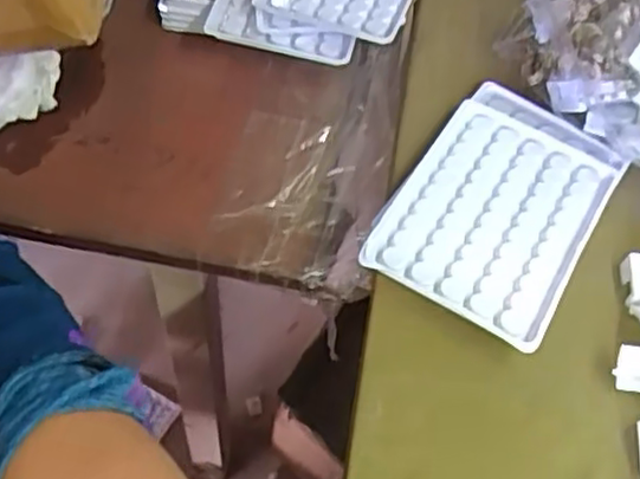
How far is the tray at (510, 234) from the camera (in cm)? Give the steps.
Edges: (550, 112), (444, 308)
Real size ≈ 11.7 cm
Size in the image = sqrt((550 - 444)^2 + (308 - 112)^2) = 223 px
Focal length ≈ 800 px
Distance = focal length * real size / size in the image = 800 * 11.7 / 223 = 42.0 cm
